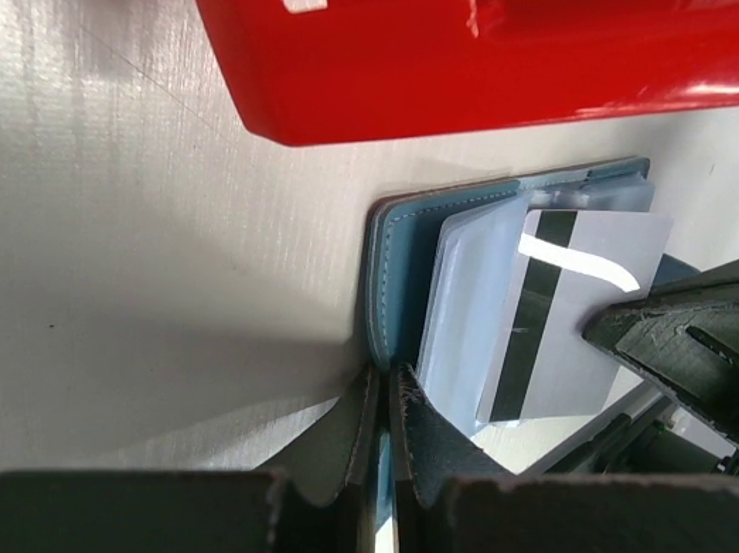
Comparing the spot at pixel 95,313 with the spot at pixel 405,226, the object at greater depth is the spot at pixel 405,226.
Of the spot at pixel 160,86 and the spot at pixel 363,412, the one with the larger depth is the spot at pixel 363,412.
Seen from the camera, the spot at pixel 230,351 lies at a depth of 10.9 cm.
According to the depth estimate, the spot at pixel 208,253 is 9.7 cm from the camera.
